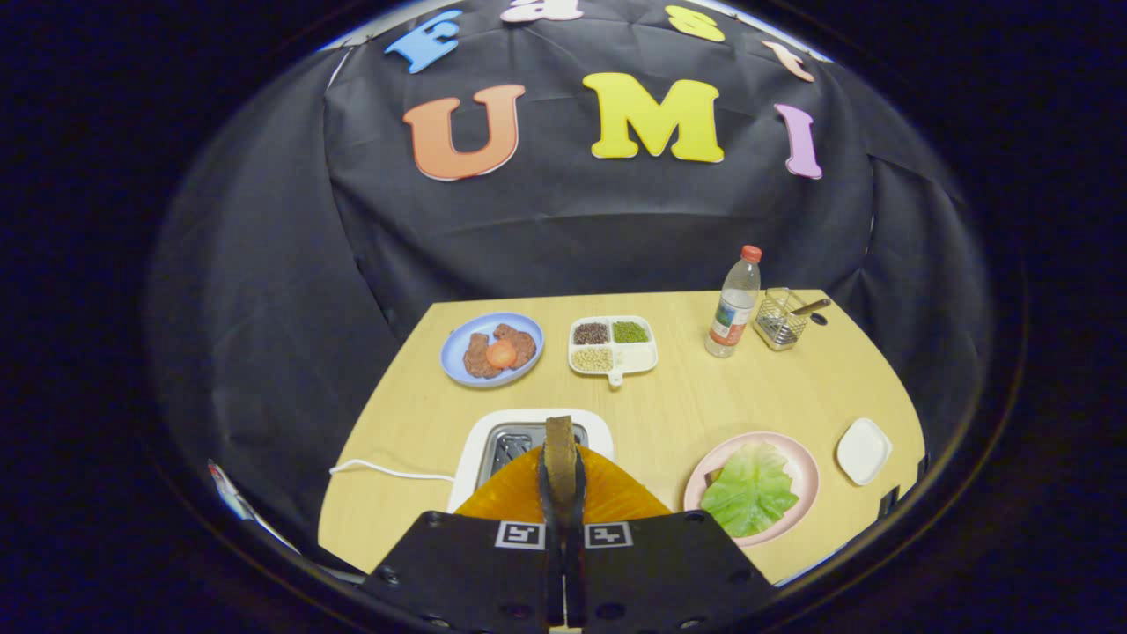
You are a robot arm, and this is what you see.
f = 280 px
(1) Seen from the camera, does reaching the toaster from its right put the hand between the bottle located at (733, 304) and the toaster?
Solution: yes
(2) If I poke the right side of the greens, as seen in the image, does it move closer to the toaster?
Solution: yes
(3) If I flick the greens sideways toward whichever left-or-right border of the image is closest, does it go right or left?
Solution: right
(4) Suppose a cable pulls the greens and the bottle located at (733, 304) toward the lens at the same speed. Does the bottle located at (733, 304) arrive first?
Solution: no
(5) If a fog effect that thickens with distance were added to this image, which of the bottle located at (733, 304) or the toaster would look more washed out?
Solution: the bottle
